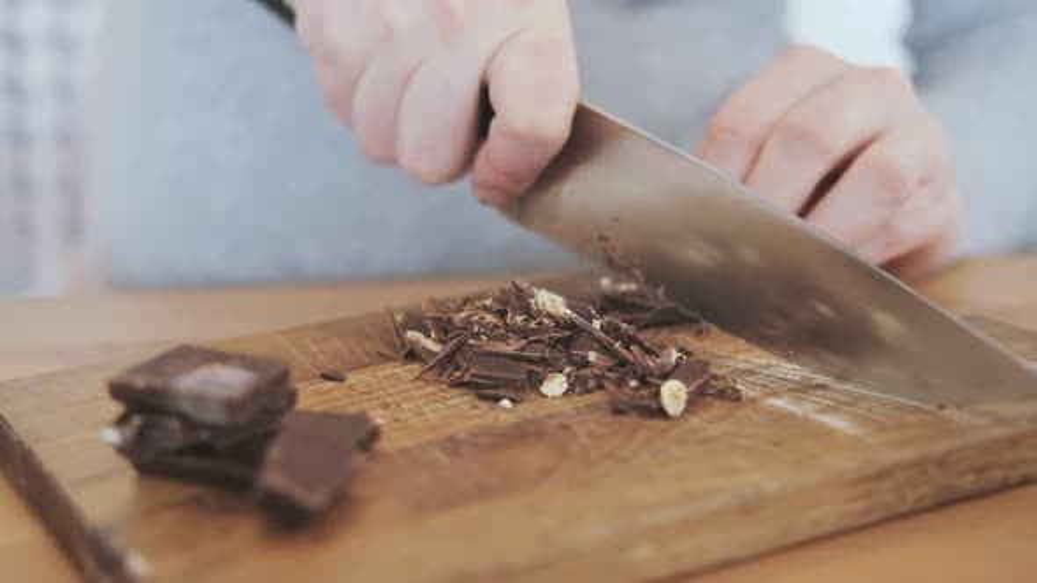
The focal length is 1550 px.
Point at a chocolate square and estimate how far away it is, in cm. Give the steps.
Position in the image: (203, 385)
Edge pixels: (109, 385), (287, 385)
Apparent span = 287 − 109 = 178 px
Real span ≈ 4.9 cm
Distance from the camera = focal length × real span / apparent span = 1550 × 4.9 / 178 = 42.7 cm
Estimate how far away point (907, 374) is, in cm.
49.5
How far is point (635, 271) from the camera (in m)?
0.57
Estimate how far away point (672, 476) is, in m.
0.44
